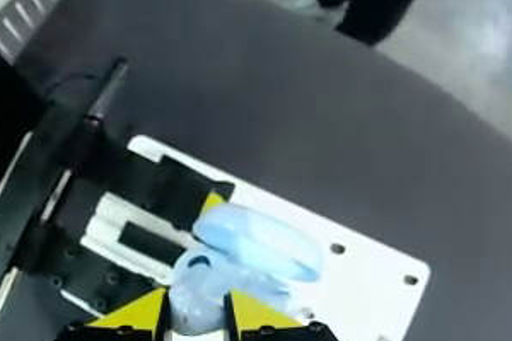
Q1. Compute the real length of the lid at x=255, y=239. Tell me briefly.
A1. The longest measurement of the lid at x=255, y=239 is around 4.5 centimeters.

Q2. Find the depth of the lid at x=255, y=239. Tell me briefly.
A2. Looking through the camera, the lid at x=255, y=239 is about 11.8 centimeters away.

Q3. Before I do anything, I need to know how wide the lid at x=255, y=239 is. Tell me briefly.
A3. The width of the lid at x=255, y=239 is 2.0 centimeters.

